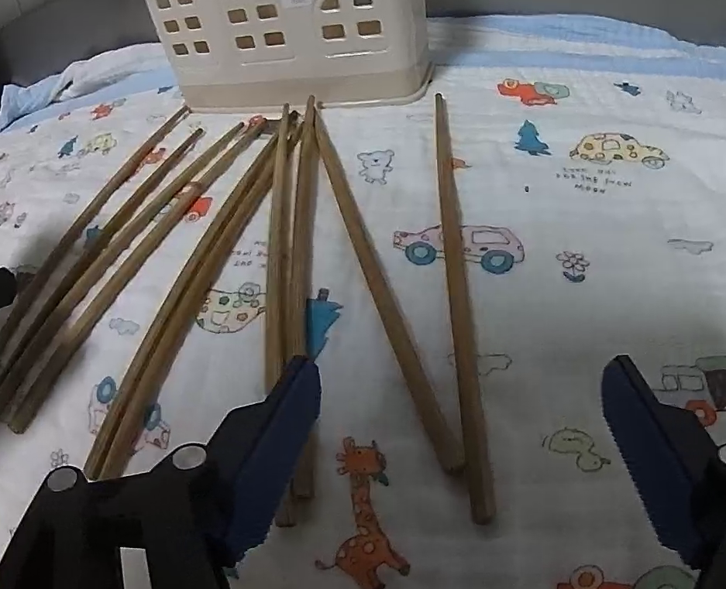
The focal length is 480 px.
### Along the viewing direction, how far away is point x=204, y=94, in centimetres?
That's 31.7 centimetres.

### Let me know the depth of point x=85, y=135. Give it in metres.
Point x=85, y=135 sits about 0.360 metres away.

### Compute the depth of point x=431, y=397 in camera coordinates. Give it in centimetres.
It's about 16.1 centimetres away.

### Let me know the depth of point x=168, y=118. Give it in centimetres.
Somewhere near 33.9 centimetres.

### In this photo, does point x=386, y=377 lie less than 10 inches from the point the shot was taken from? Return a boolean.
true

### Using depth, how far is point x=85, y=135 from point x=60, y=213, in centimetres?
That's roughly 11.3 centimetres.

